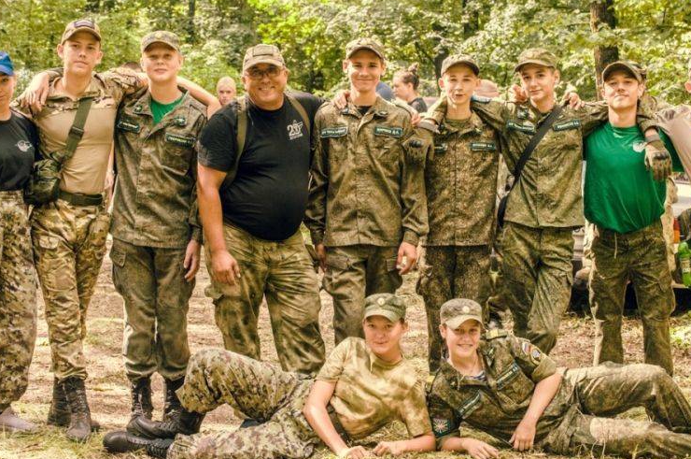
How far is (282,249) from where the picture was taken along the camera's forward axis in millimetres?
5409

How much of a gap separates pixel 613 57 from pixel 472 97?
309 inches

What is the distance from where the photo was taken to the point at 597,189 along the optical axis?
5666 mm

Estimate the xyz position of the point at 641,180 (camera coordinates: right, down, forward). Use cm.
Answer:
(176, -29, 552)

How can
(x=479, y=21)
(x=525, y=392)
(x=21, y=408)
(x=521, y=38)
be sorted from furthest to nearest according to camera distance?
(x=479, y=21) → (x=521, y=38) → (x=21, y=408) → (x=525, y=392)

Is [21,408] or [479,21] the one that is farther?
[479,21]

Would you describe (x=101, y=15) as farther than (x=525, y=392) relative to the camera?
Yes

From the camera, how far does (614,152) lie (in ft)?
18.3

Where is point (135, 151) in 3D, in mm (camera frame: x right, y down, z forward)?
(-1198, -445, 5450)

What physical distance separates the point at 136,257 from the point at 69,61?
3.84 feet

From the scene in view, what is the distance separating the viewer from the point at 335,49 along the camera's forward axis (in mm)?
22658

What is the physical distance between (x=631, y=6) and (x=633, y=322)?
15.5 ft

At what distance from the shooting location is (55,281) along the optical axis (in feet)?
17.7

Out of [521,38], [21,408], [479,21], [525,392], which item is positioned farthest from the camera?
[479,21]

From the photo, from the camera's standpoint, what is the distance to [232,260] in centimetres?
520

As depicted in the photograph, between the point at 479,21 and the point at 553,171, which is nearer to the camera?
the point at 553,171

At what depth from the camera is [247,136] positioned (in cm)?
518

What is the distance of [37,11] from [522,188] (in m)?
15.5

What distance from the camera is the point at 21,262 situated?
543 cm

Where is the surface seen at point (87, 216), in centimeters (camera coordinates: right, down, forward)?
(-147, -8, 546)

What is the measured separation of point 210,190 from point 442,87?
164 centimetres

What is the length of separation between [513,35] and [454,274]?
1306 cm

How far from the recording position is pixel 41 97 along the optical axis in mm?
5403
